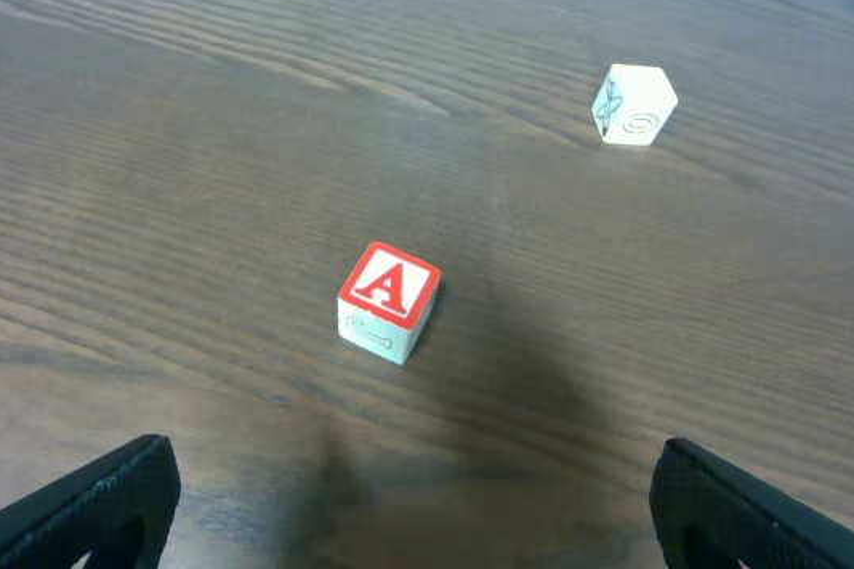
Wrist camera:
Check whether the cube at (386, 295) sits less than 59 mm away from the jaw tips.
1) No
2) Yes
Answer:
1
